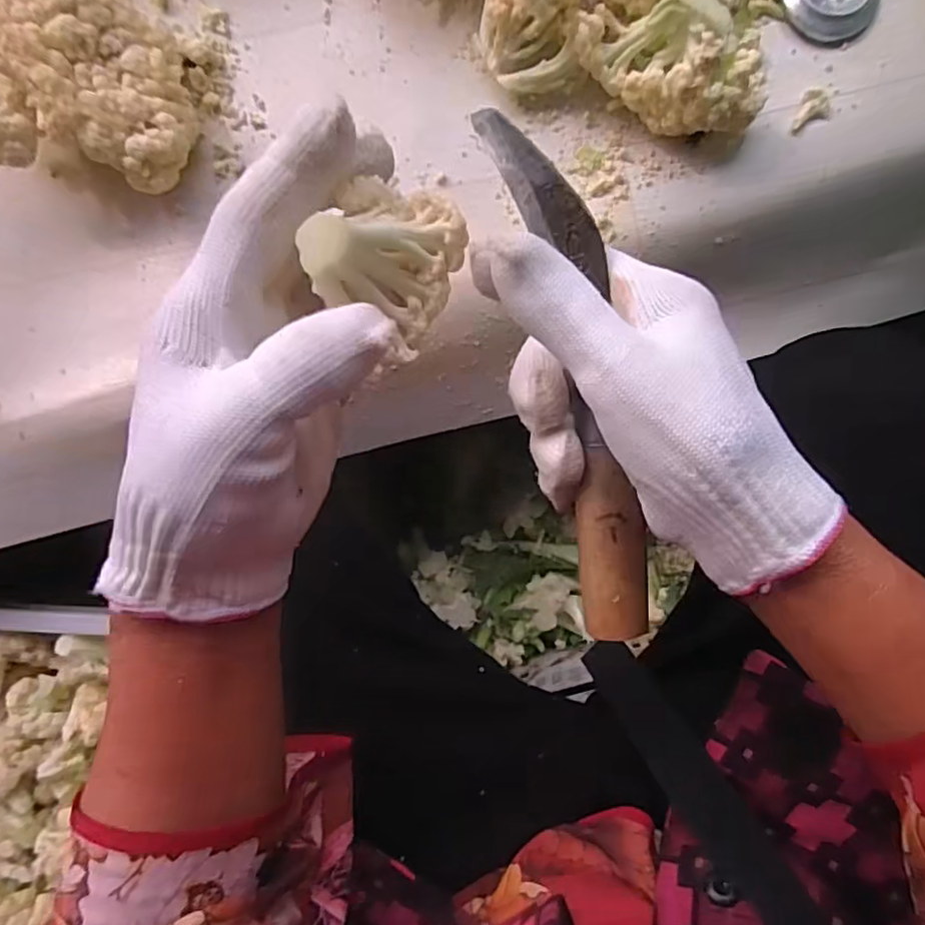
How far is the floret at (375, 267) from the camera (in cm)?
21.6
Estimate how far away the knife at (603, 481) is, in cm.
23.7
